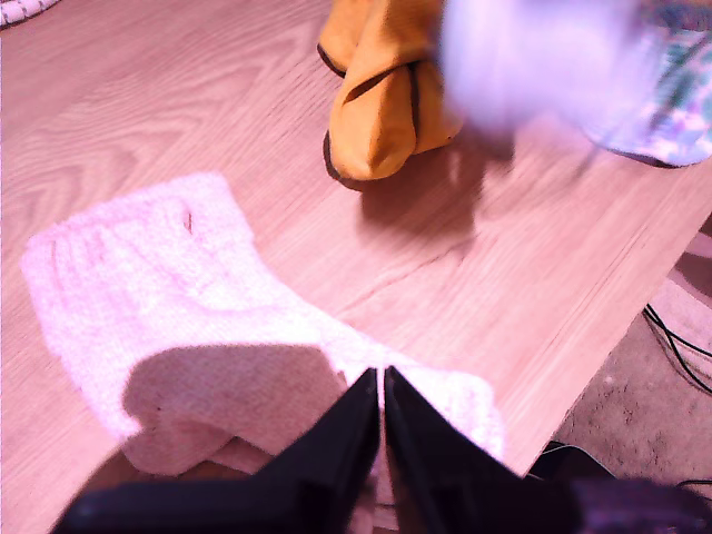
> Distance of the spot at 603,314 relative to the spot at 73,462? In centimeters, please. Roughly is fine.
28 cm.
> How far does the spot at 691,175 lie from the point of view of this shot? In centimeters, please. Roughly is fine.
33 cm.
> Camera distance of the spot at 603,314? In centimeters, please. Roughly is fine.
28 cm.
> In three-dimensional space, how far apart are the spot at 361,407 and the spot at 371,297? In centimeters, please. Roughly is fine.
17 cm.
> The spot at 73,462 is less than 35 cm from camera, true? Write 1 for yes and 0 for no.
1
